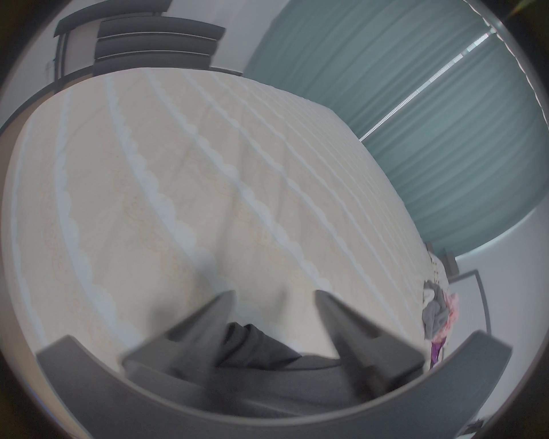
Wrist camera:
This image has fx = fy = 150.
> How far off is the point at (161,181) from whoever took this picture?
Around 11.0 centimeters.
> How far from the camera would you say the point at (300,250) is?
Around 16.0 centimeters.
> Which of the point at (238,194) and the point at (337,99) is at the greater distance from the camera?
The point at (337,99).
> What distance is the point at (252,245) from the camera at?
Around 13.2 centimeters.
